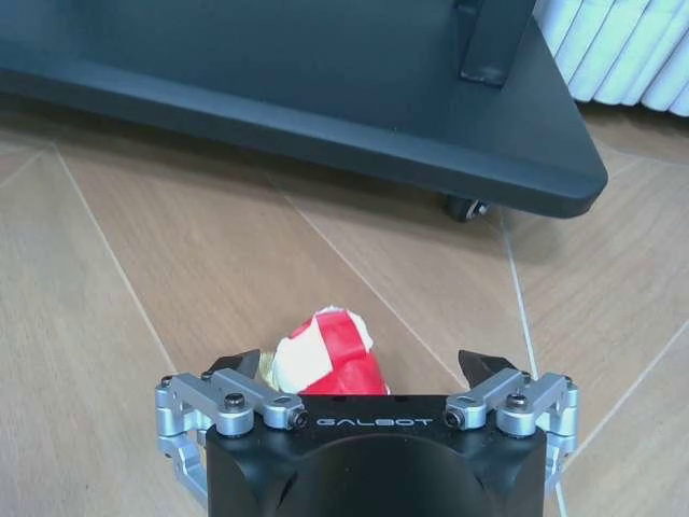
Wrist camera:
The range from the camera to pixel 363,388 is 20.0 cm.
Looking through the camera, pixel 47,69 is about 28.6 cm away.
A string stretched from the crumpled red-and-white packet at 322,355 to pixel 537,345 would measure 17.4 cm.
